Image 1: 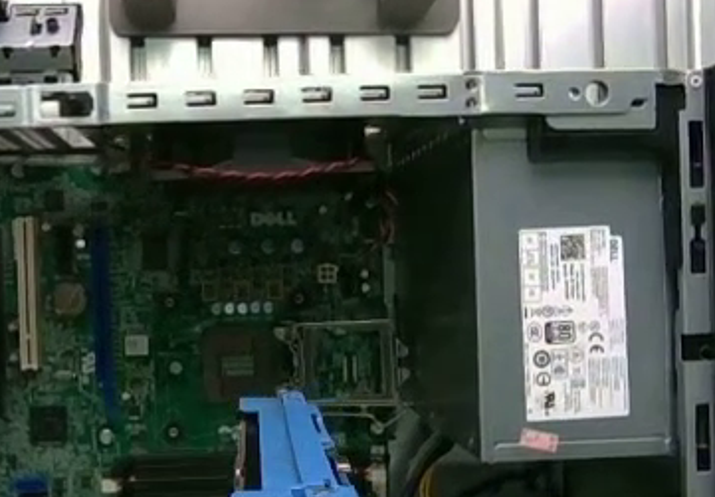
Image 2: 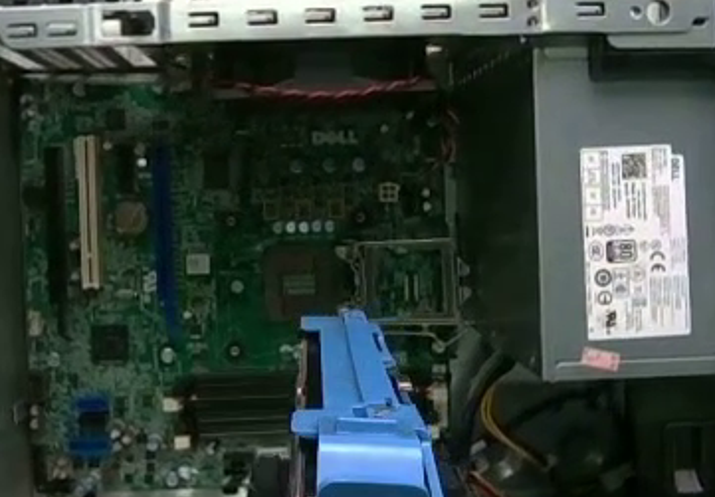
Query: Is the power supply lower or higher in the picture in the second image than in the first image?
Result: Higher.
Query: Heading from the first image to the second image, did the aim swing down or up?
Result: Down.
